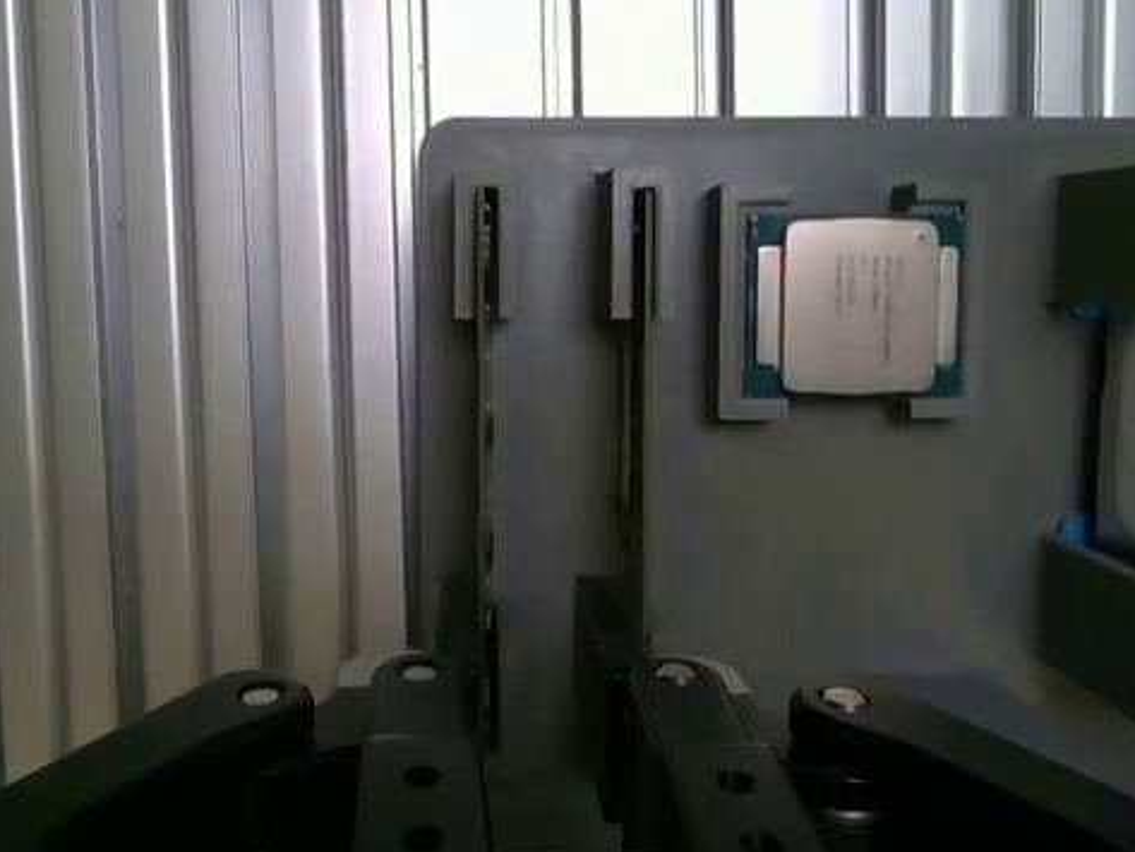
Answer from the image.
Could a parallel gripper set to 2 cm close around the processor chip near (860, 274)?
no
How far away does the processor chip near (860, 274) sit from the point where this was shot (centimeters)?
22.7 cm
